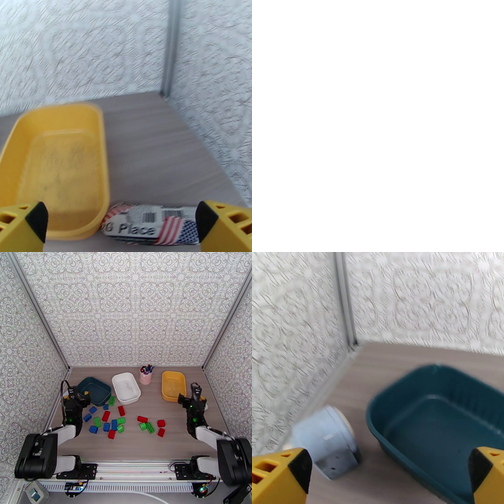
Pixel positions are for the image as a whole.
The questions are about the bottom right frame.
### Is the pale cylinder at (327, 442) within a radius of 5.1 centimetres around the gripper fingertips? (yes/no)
no

